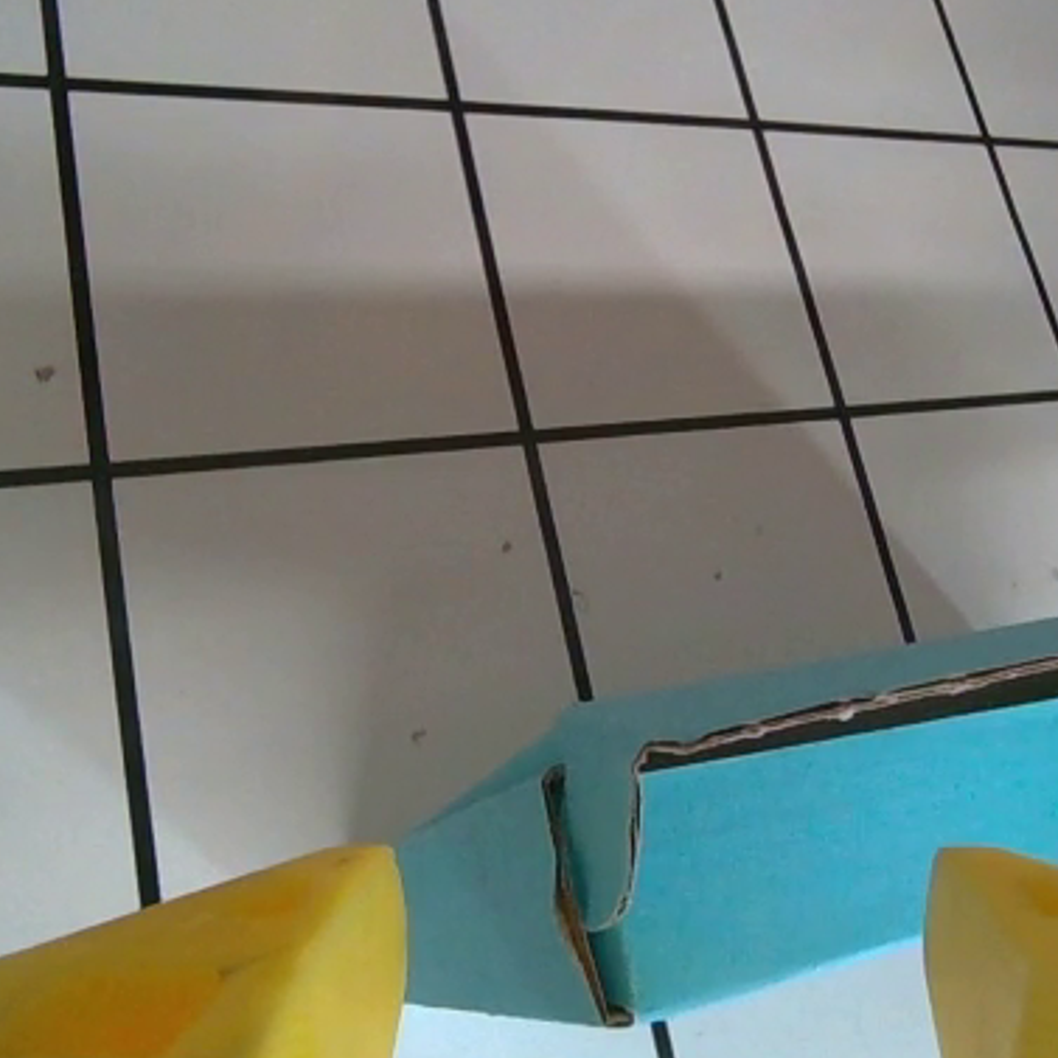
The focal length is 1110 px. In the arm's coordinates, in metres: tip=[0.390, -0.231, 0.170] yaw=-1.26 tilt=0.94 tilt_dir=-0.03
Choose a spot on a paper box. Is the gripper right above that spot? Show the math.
Paper box: pixel (711, 840)
Going straight down, the gripper lands at: (323, 938)
Gap right in the image ~ 0.022 m
Gap up in the image ~ 0.009 m
Image right, in the arm's axes = (cos(yaw), sin(yaw)) = (cos(-1.26), sin(-1.26)) = (0.306, -0.952)
Image up, in the arm's axes = (-sin(yaw), cos(yaw)) = (0.952, 0.306)
Move = gap right * image right + gap up * image up = 0.022 * (0.306, -0.952) + 0.009 * (0.952, 0.306) = (0.015, -0.018) m
Goal = tip + move = (0.390, -0.231) + (0.015, -0.018) = (0.405, -0.249) m
Length of the move = sqrt(0.015**2 + (-0.018)**2) = 0.023 m
Lined up (within 0.02 m)? 0.023 >= 0.02, so no
